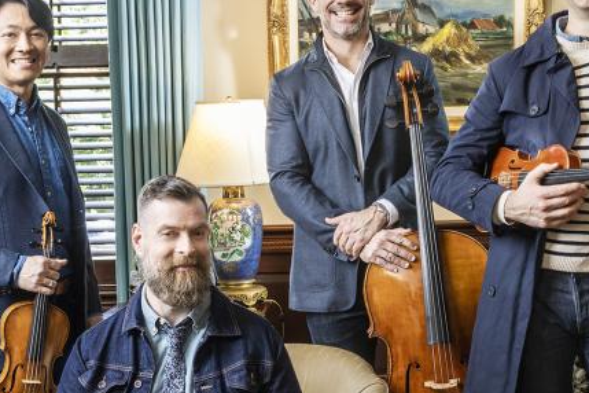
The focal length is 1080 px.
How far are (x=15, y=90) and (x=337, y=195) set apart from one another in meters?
0.81

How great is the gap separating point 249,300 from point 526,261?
1655 mm

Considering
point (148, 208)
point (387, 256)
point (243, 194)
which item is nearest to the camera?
point (148, 208)

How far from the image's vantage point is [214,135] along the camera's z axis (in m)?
3.81

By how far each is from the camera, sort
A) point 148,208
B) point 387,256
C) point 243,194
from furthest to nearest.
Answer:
point 243,194, point 387,256, point 148,208

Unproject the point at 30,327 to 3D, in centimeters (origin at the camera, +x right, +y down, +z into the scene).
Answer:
(-58, 29, 241)

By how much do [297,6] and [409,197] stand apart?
1.82m

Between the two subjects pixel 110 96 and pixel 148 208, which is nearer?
pixel 148 208

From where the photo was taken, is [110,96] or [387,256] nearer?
[387,256]

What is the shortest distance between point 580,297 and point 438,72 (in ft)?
7.19

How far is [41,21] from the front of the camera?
2.56 metres

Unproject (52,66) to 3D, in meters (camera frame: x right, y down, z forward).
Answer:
(-0.99, -0.53, 4.50)

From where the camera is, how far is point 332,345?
2693mm

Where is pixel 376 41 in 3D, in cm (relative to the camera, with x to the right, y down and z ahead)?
(21, -40, 276)

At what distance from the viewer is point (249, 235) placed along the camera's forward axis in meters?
3.78

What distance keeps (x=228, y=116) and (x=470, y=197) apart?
170cm

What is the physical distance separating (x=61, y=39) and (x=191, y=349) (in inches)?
106

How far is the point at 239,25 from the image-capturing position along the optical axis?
14.2 feet

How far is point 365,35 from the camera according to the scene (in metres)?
2.76

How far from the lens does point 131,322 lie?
2.09m

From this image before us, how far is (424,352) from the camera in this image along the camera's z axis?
249 centimetres

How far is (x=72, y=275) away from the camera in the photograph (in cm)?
259

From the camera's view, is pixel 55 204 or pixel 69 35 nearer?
pixel 55 204
